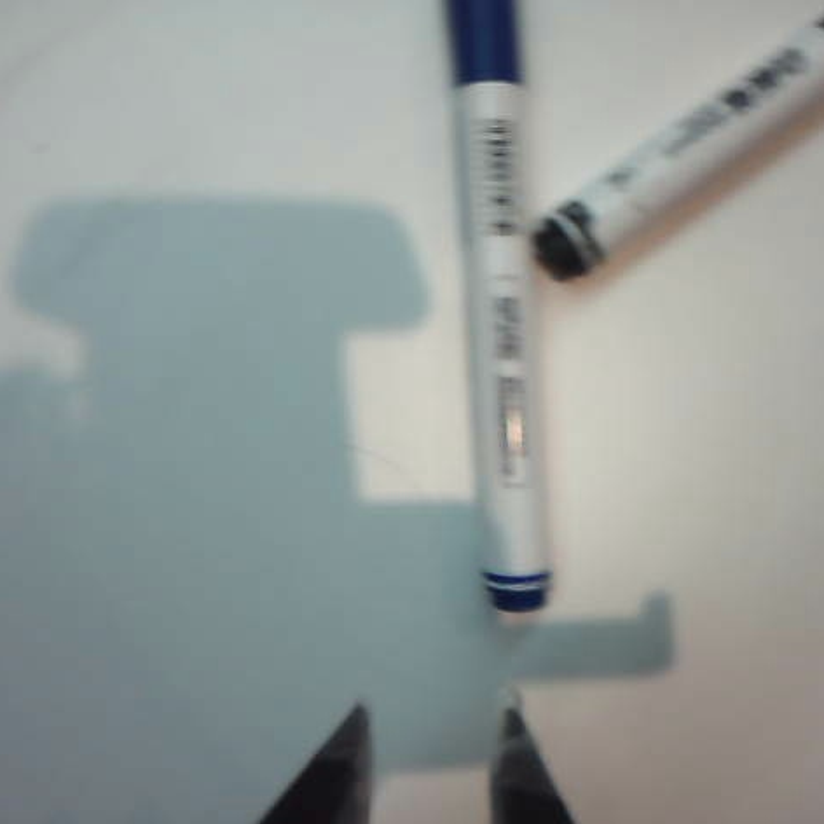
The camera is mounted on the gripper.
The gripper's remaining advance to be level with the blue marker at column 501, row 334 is 4 inches.
